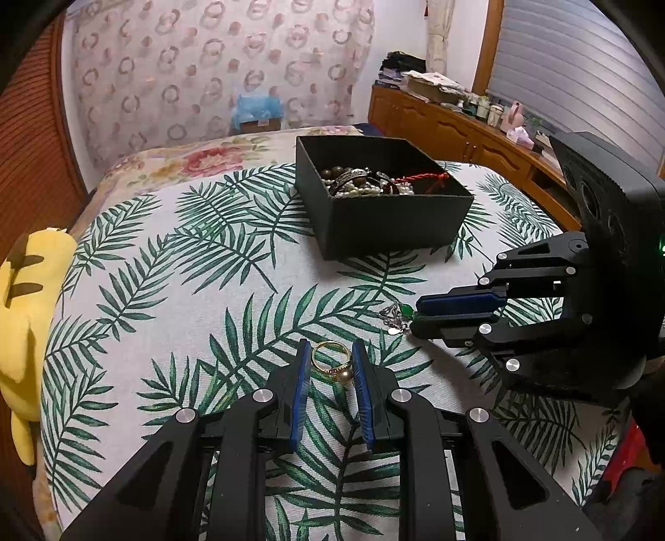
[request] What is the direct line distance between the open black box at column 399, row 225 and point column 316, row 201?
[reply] 65 mm
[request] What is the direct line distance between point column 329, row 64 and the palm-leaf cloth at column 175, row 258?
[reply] 2094 mm
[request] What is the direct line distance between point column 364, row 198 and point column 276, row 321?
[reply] 97 mm
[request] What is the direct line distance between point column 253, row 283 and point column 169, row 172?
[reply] 1006 mm
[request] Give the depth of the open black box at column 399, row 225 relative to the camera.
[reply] 185 mm
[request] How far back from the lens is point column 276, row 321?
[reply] 158 mm
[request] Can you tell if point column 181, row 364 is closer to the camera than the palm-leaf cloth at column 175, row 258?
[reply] yes
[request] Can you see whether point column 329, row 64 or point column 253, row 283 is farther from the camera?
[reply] point column 329, row 64
